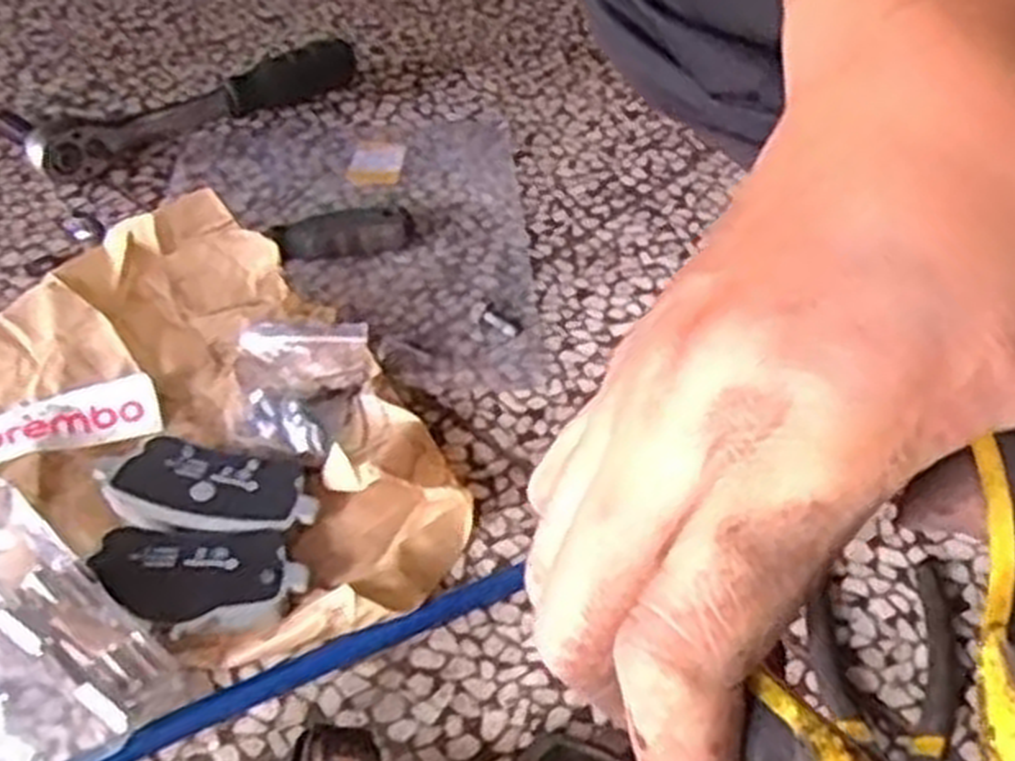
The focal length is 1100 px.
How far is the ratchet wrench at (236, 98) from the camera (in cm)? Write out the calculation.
Opposite edges: (23, 150), (355, 76)
Real size across the view ≈ 24.6 cm
Apparent size = √((355 - 23)² + (150 - 76)²) = 340 px
Depth = focal length · real size / apparent size = 1100 · 24.6 / 340 = 79.6 cm
